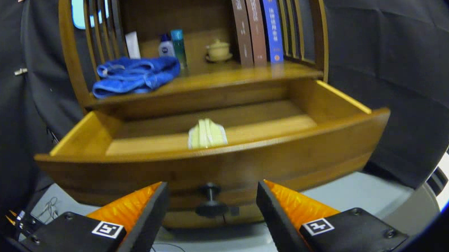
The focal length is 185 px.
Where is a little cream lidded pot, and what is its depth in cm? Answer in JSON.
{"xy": [219, 51], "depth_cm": 54.6}
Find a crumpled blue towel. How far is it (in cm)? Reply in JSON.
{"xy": [136, 73], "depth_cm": 38.2}
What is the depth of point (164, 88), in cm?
37.2
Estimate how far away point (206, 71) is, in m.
0.471
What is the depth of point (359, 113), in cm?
20.2
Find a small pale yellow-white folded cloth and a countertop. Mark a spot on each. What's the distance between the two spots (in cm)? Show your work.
Small pale yellow-white folded cloth: pixel (206, 133), depth ≈ 34.9 cm
Countertop: pixel (238, 79), depth ≈ 35.9 cm
Difference in the image plane ≈ 13.7 cm
Depth difference = 35.9 − 34.9 = 1.0 cm
Total distance = √(difference in the image plane² + depth difference²) = √(13.7² + 1.0²) = 13.7 cm
